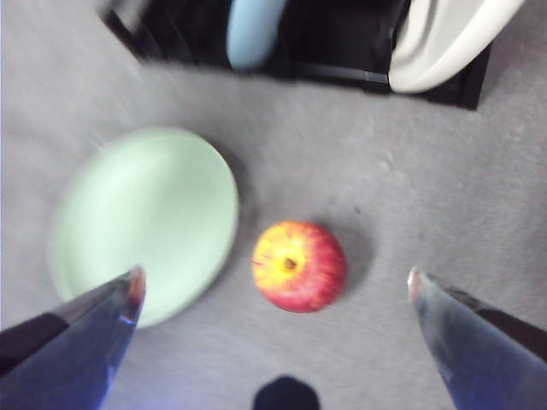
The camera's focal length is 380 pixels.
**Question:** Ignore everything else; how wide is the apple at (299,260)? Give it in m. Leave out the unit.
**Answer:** 0.068

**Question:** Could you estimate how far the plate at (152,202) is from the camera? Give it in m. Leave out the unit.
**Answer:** 0.401

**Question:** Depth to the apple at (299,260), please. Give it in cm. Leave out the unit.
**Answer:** 27.5

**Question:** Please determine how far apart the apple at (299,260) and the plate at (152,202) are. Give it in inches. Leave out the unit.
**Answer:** 7.8

